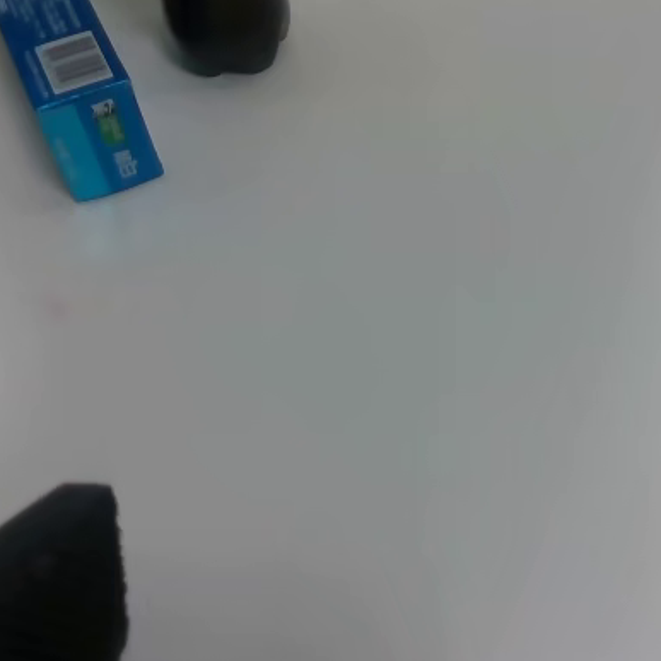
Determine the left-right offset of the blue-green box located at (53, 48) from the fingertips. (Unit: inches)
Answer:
7.3 to the left
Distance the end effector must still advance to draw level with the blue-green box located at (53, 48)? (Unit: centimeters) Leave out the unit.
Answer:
35.8
